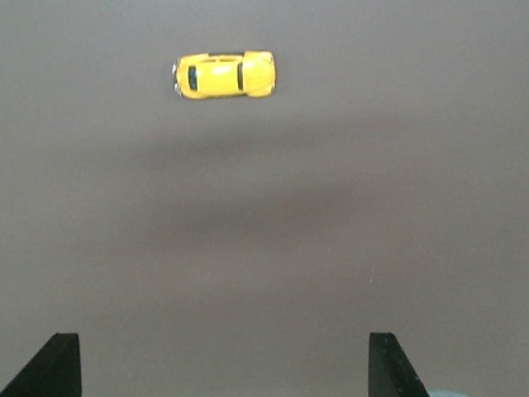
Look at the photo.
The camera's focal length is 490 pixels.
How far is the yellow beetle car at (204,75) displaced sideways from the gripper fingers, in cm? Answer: Left by 4.4 cm.
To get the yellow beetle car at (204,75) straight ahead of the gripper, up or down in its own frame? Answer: Up.
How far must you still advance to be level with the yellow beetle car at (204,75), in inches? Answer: 13.6 in.
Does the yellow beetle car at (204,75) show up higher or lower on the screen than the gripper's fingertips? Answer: Higher.
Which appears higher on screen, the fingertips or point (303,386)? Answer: The fingertips.
